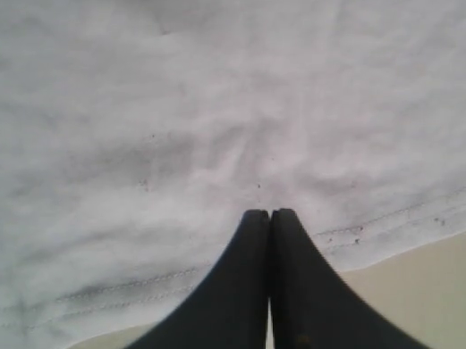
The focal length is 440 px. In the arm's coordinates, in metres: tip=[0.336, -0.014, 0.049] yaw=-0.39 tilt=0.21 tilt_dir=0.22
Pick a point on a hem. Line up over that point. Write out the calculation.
Hem: at (411, 227)
Going straight down, the gripper lands at: (241, 163)
Offset right in the image ≈ 0.080 m
Offset up in the image ≈ -0.033 m
Image right, in the arm's axes = (cos(yaw), sin(yaw)) = (cos(-0.39), sin(-0.39)) = (0.925, -0.380)
Image up, in the arm's axes = (-sin(yaw), cos(yaw)) = (0.380, 0.925)
Move = offset right × image right + offset up × image up = 0.080 × (0.925, -0.380) + (-0.033) × (0.380, 0.925) = (0.061, -0.061) m
New position = tip + move = (0.336, -0.014) + (0.061, -0.061) = (0.397, -0.075) m
Length of the move = √(0.061² + (-0.061)²) = 0.086 m
Lined up before moving (within 0.02 m)? 0.086 ≥ 0.02, so no
